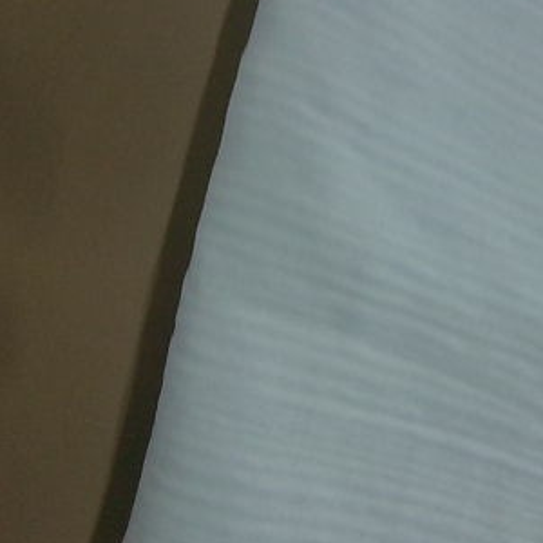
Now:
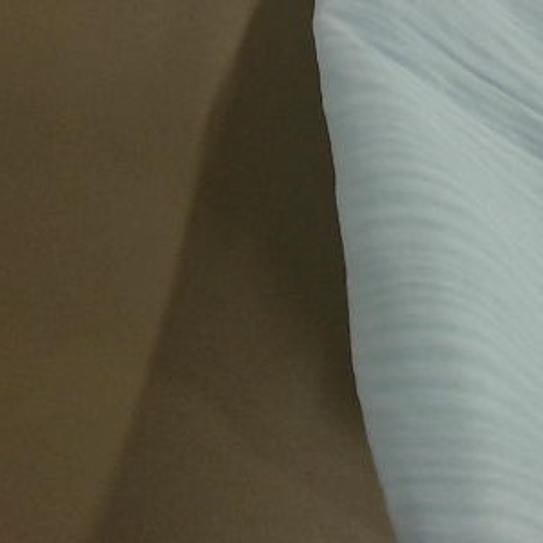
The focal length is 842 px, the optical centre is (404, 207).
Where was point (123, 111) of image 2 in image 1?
[50, 273]
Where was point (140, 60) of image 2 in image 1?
[68, 216]
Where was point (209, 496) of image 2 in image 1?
out of view
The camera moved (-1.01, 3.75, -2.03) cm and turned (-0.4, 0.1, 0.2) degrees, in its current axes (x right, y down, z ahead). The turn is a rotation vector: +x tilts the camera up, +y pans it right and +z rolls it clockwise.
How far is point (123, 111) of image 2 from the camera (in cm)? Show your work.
Match in image 1: (50, 273)
Lens distortion: small
Corrected for the turn = (50, 273) rotated by (0.4, -0.1, -0.2) degrees = (49, 268)
Parallax in y = 268 - 111 = 157 px
Pixels from centre = 268 - 207 = 61 px
Depth = (focal length × move down - pixels from centre × move ahead) / parallax = (842 × 3.75 - 61 × (-2.03)) / 157 = (3157.5 - (-123.83)) / 157 = 3281.33 / 157 = 20.9 cm
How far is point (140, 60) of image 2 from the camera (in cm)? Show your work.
Match in image 1: (68, 216)
Lens distortion: small
Corrected for the turn = (68, 216) rotated by (0.4, -0.1, -0.2) degrees = (66, 211)
Parallax in y = 211 - 60 = 151 px
Pixels from centre = 211 - 207 = 4 px
Depth = (focal length × move down - pixels from centre × move ahead) / parallax = (842 × 3.75 - 4 × (-2.03)) / 151 = (3157.5 - (-8.12)) / 151 = 3165.62 / 151 = 21.0 cm
